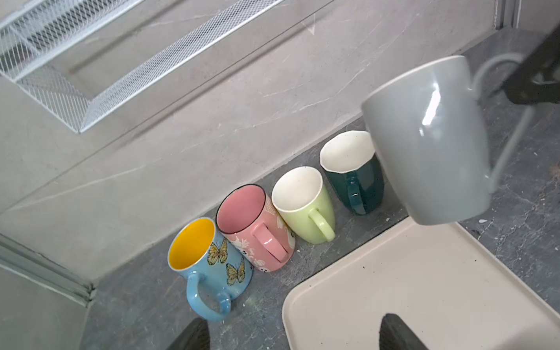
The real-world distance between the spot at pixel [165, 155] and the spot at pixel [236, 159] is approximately 15.3 centimetres.
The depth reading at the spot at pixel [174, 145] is 58.8 centimetres.
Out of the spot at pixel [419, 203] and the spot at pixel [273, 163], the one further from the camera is the spot at pixel [273, 163].
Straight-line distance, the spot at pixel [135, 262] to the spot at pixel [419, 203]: 64.8 centimetres.
